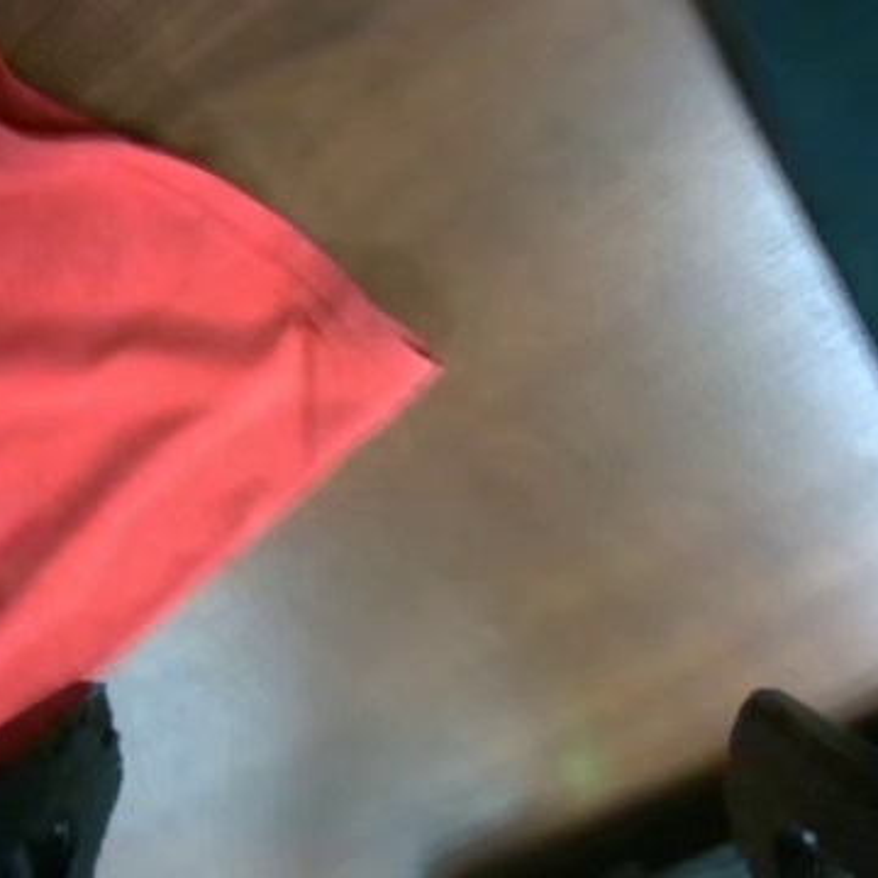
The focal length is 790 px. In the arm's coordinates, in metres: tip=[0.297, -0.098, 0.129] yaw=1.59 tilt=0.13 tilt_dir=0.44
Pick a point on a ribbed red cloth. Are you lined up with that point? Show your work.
Ribbed red cloth: pixel (20, 364)
Spot straight below the gripper: (397, 299)
Offset right in the image ≈ -0.103 m
Offset up in the image ≈ -0.017 m
Image right, in the arm's axes = (cos(yaw), sin(yaw)) = (cos(1.59), sin(1.59)) = (-0.019, 1.000)
Image up, in the arm's axes = (-sin(yaw), cos(yaw)) = (-1.000, -0.019)
Move = offset right × image right + offset up × image up = -0.103 × (-0.019, 1.000) + (-0.017) × (-1.000, -0.019) = (0.019, -0.103) m
Goal = tip + move = (0.297, -0.098) + (0.019, -0.103) = (0.316, -0.201) m
Length of the move = √(0.019² + (-0.103)²) = 0.105 m
Lined up (within 0.02 m)? 0.105 ≥ 0.02, so no
